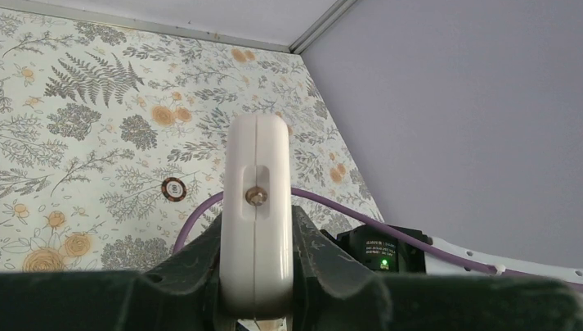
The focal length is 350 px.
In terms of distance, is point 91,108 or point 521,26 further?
point 521,26

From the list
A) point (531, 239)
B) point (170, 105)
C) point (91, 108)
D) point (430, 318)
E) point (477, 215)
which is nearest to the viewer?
point (430, 318)

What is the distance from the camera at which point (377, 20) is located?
87.1 cm

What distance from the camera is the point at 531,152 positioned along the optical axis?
71.5 centimetres

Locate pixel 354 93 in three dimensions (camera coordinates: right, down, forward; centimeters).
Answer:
(16.3, -18.7, 93.4)

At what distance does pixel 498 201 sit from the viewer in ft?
2.497

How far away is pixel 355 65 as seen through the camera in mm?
924

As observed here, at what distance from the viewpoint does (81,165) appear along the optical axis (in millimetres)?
445

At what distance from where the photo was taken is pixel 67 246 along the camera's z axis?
1.290ft

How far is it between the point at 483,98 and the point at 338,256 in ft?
2.578

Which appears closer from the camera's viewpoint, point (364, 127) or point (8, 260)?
point (8, 260)

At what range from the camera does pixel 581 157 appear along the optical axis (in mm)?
670

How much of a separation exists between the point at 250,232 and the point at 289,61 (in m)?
0.900

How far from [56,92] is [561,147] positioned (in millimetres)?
864

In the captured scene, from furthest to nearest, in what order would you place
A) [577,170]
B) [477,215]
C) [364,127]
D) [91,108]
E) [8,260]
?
[364,127] → [477,215] → [577,170] → [91,108] → [8,260]

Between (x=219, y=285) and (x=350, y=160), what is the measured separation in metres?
0.854

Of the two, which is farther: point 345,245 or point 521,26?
point 521,26

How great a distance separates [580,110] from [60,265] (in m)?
0.859

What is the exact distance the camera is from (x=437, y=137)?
0.820 m

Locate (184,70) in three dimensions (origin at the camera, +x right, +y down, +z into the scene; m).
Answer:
(-0.203, -0.179, 0.655)

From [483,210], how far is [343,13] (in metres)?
0.582

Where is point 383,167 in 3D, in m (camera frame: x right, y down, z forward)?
(0.234, 0.006, 0.911)

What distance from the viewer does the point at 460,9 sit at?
75.6 cm
